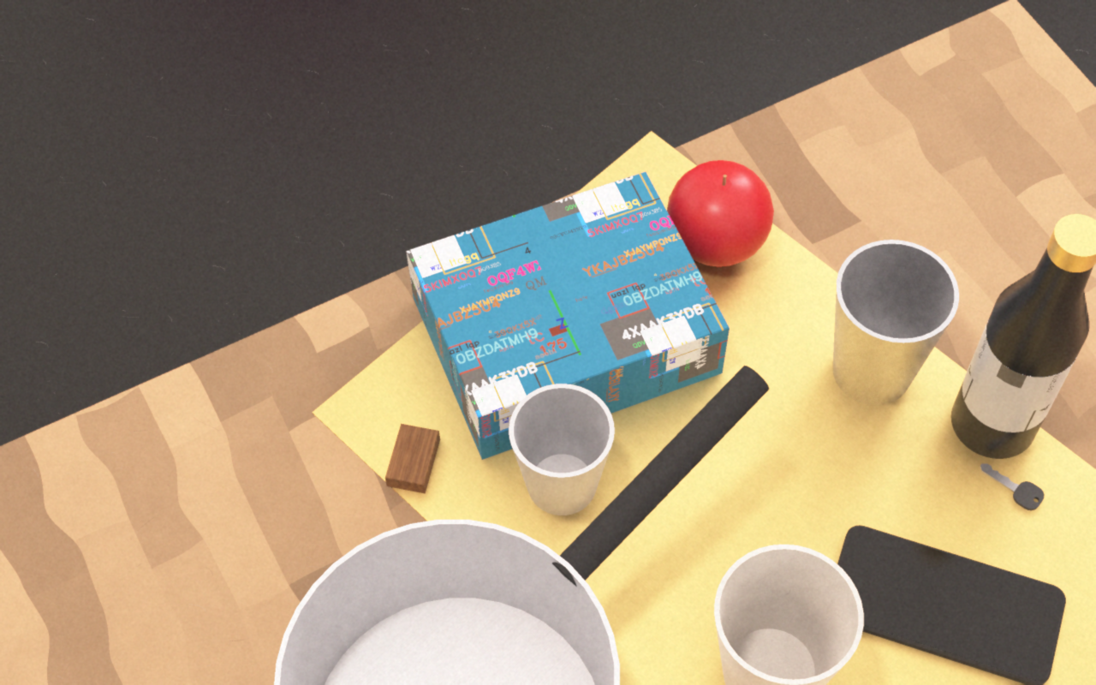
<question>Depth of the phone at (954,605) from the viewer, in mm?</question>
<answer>Depth: 1098 millimeters.</answer>
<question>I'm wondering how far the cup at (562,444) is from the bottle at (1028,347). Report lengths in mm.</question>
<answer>The distance is about 318 millimeters.</answer>
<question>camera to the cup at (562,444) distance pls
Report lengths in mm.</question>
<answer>It's about 1154 millimeters away.</answer>
